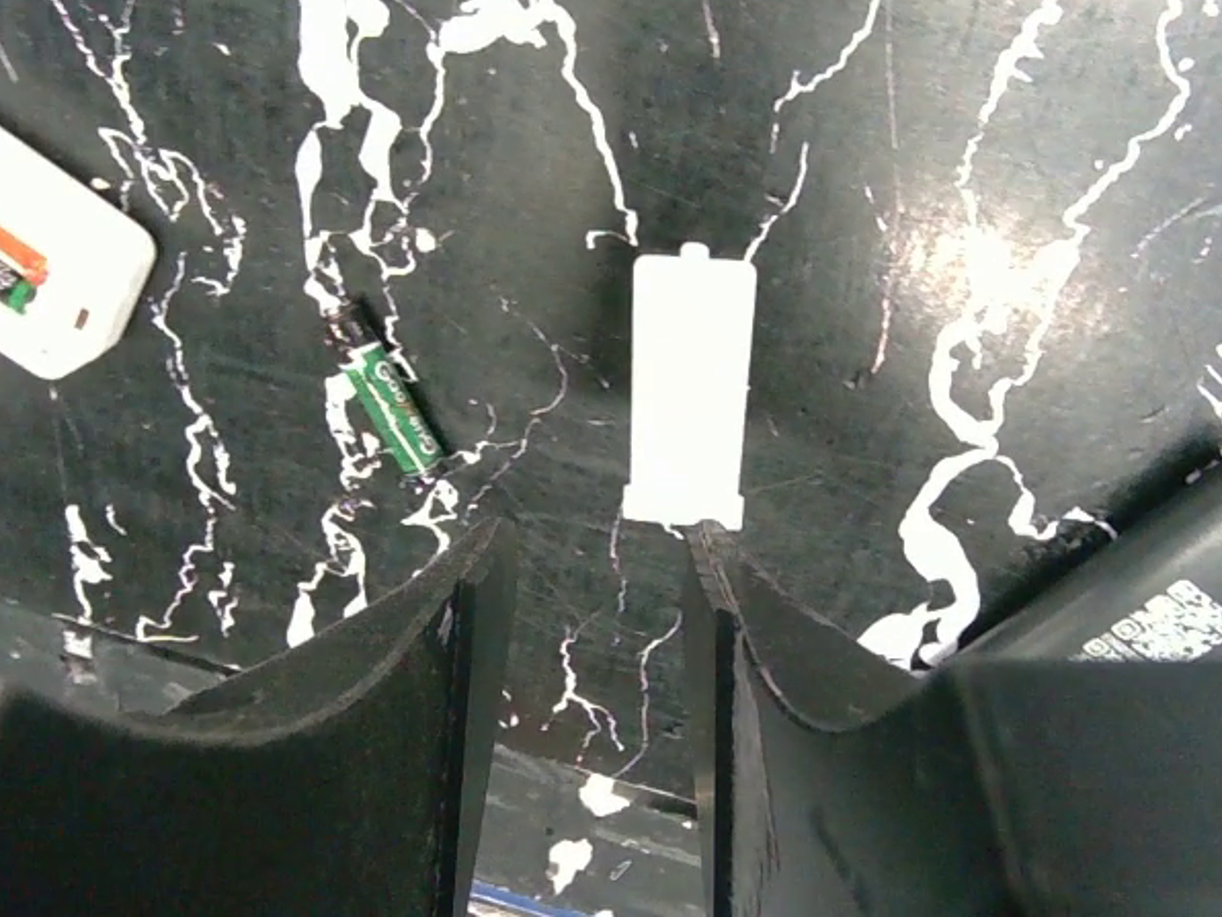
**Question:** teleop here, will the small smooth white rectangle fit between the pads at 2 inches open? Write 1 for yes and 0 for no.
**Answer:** 1

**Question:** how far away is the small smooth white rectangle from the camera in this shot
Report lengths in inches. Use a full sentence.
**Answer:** The camera is separated from the small smooth white rectangle by 7.4 inches.

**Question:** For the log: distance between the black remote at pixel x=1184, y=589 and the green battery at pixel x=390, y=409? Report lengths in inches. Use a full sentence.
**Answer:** The direct distance between the black remote and the green battery works out to 6.7 inches.

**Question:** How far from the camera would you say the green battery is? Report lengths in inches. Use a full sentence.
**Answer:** The estimated depth of the green battery from the camera is 7.7 inches.

